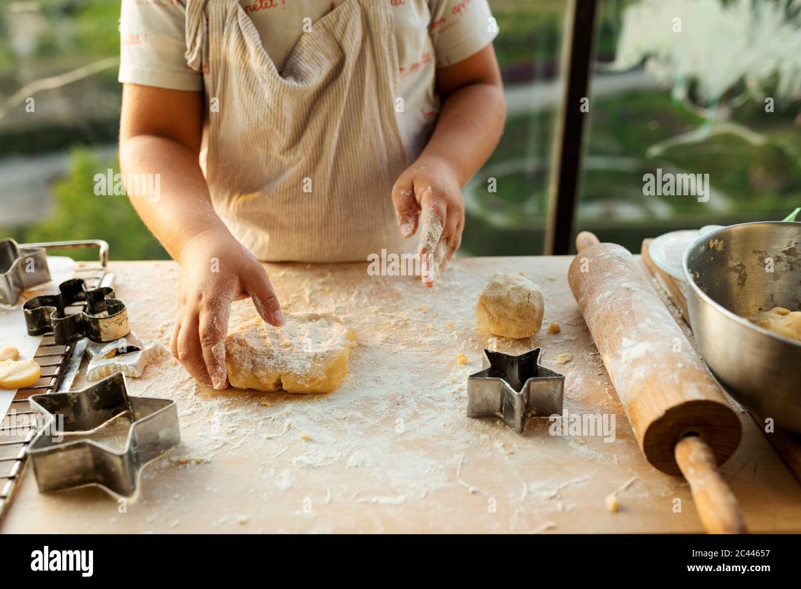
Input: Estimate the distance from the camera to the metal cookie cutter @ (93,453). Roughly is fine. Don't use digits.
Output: five hundred sixty-one millimetres
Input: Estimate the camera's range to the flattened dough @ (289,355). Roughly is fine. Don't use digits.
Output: six hundred fifty-six millimetres
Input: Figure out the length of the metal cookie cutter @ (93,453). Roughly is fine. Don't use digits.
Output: ninety-three millimetres
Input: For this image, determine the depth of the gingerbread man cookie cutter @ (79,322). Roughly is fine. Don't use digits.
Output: seven hundred millimetres
